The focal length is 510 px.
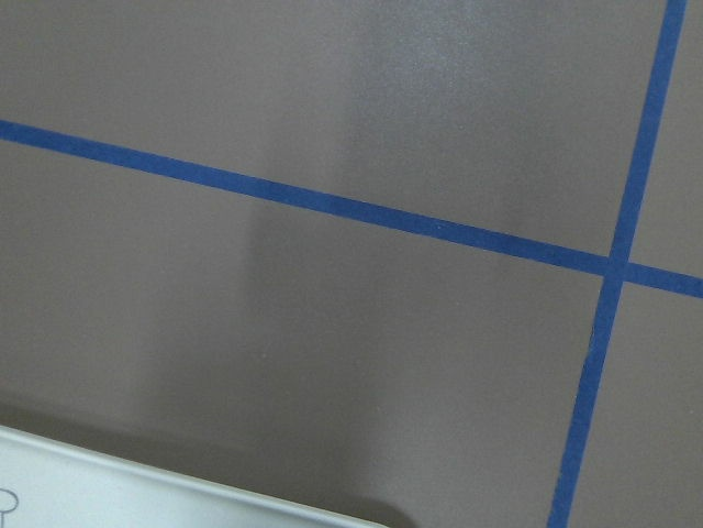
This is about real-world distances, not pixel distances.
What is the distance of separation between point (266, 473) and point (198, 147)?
0.17 metres

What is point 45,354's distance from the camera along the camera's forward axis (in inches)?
10.59

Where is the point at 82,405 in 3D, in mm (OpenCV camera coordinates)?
(-142, 76, 268)

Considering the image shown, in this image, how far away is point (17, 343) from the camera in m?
0.27

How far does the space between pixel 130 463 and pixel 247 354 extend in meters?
0.08

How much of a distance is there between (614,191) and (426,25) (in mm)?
129

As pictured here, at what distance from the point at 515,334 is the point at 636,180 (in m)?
0.10

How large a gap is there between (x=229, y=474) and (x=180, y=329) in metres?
0.08

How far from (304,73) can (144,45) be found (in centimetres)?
8.7

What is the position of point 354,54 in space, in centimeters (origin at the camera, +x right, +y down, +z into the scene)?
(0.1, -10.8, 26.4)

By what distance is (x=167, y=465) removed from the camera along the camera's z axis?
0.27 m

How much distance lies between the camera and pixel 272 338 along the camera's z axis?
0.27 m

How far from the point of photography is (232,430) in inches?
10.44

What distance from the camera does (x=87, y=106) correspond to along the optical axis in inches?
10.58

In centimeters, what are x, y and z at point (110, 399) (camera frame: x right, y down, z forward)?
(-12.8, 7.3, 26.8)

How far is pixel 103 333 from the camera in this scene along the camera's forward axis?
0.27 metres

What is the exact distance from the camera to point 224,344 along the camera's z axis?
0.27 m

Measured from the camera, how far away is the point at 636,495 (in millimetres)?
258
